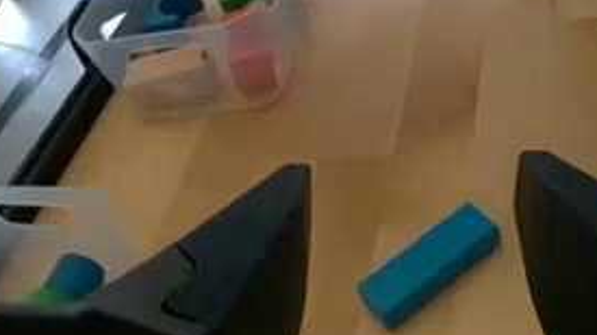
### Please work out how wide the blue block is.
1.1 inches.

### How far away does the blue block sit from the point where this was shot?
13.8 inches.

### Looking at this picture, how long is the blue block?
3.1 inches.

